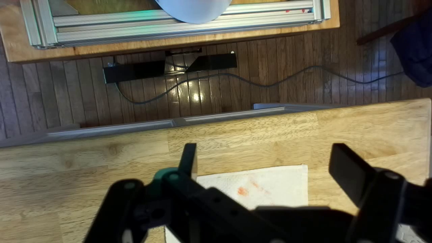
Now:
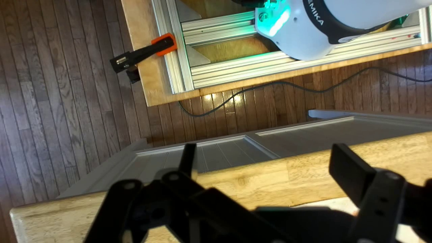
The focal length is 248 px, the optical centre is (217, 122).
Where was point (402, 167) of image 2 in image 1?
[291, 144]
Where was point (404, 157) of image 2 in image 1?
[294, 134]
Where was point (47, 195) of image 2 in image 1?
out of view
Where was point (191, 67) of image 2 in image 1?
[54, 17]
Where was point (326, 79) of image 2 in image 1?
[271, 75]
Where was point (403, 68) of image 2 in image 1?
[344, 69]
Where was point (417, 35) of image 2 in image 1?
[311, 11]
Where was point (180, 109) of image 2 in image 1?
[118, 94]
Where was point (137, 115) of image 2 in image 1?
[70, 98]
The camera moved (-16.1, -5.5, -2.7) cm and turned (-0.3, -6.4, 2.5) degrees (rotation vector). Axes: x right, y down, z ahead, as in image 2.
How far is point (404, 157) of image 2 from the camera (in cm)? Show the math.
Same point in image 1: (294, 134)
Lens distortion: small
Corrected for the turn = (294, 134) rotated by (0.3, 6.4, -2.5) degrees = (326, 129)
Disparity in x = 326 - 404 = -78 px
Pixels from centre = 326 - 217 = 109 px
Depth = (focal length · move right - pixels from centre · move ahead) / disparity = (248 · (-16.1) - 109 · (-2.7)) / (-78) = (-3992.8 - (-294.3)) / (-78) = -3698.5 / (-78) = 47.4 cm
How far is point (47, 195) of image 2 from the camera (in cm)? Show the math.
Same point in image 1: out of view, so can't triangulate
Depth by eye ≈ 130.4 cm
